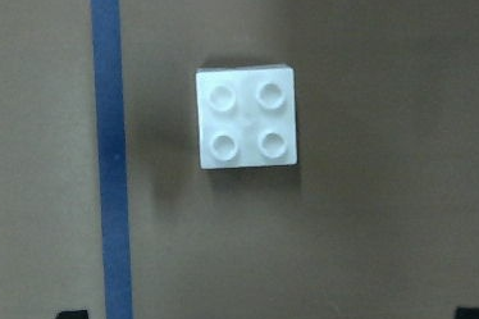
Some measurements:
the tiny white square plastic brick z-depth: 19 cm.
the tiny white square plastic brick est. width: 3 cm.
